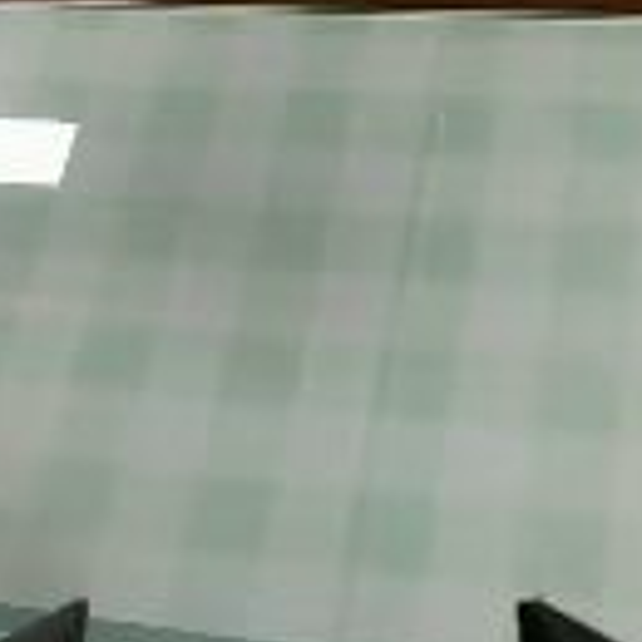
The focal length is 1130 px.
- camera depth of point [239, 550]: 531mm
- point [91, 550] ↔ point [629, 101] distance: 368mm
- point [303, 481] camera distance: 543mm
